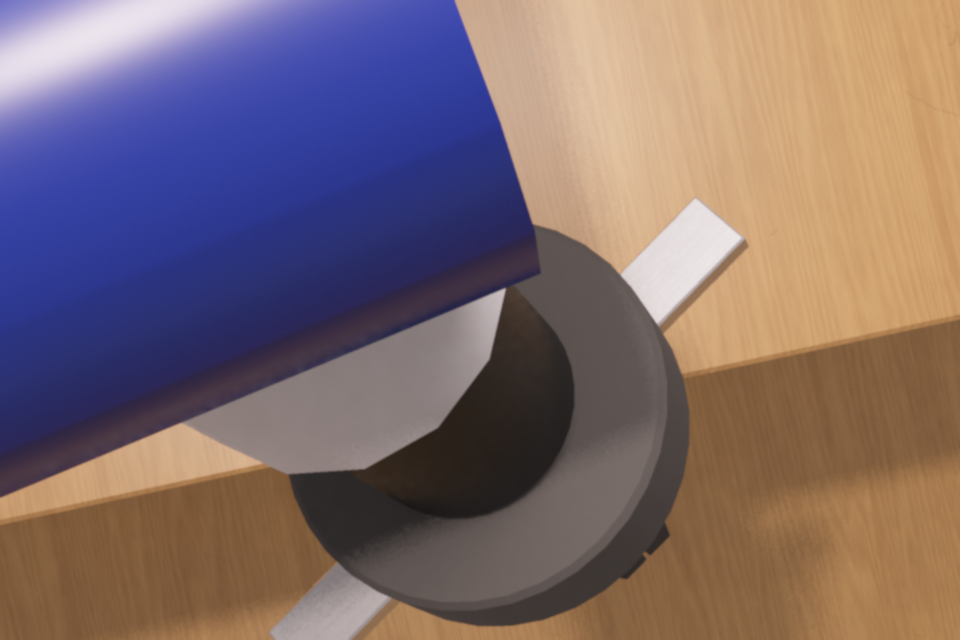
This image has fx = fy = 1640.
How much depth separates pixel (643, 435) from pixel (297, 531)? Roughly is fine. Answer: roughly 1082 millimetres
Which of pixel (677, 471) or pixel (605, 112) is the shorter distance from the camera? Answer: pixel (677, 471)
how far apart pixel (296, 475) and pixel (297, 531)
Roughly is fine. Answer: roughly 1078 millimetres
